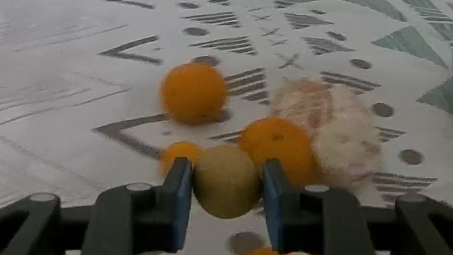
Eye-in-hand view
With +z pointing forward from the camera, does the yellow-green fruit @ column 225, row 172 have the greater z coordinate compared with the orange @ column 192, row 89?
no
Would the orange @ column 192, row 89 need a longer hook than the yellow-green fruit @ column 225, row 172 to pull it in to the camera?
yes
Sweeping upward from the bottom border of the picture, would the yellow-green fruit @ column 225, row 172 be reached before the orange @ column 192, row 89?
yes
